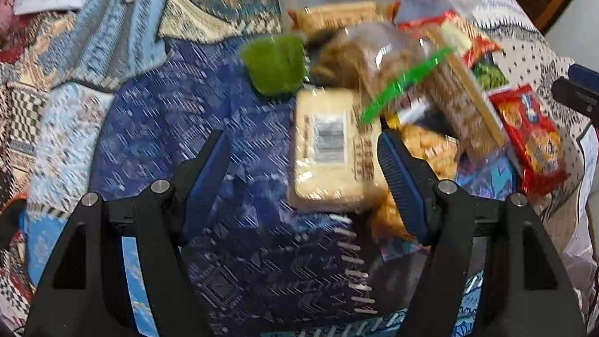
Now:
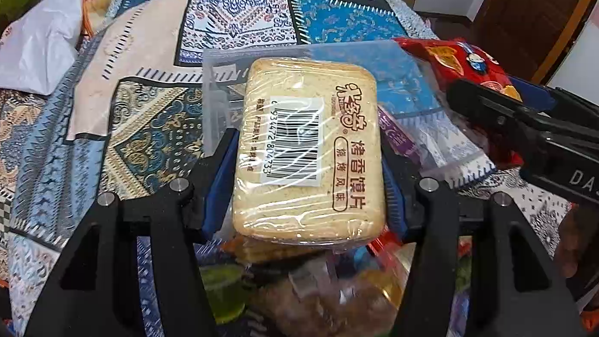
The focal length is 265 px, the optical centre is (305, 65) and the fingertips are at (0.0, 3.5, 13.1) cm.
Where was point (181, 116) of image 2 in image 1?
out of view
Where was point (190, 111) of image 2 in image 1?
out of view
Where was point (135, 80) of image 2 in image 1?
out of view
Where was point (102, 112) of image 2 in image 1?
out of view
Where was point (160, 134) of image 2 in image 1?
out of view
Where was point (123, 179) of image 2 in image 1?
[188, 8]
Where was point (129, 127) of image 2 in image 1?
out of view
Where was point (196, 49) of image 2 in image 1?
out of view
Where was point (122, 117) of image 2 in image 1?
out of view
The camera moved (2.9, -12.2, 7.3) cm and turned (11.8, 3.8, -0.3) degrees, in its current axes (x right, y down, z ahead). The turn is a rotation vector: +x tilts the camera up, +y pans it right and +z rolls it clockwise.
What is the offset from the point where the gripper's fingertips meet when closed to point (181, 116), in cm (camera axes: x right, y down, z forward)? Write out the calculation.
Match in image 1: out of view, so can't triangulate
Estimated depth: about 26.9 cm
Right of the camera: about -13.9 cm
Down from the camera: about 5.6 cm
From the fingertips = (right, down, depth) - fingertips = (-13.9, 5.6, 26.9) - (0.0, 3.5, 13.1) = (-13.9, 2.1, 13.8) cm
Between the fingers? no
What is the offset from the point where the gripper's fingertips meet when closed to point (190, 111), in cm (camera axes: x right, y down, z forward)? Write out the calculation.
Match in image 1: out of view, so can't triangulate
Estimated depth: about 27.6 cm
Right of the camera: about -13.0 cm
Down from the camera: about 5.2 cm
From the fingertips = (right, down, depth) - fingertips = (-13.0, 5.2, 27.6) - (0.0, 3.5, 13.1) = (-13.0, 1.7, 14.5) cm
Between the fingers? no
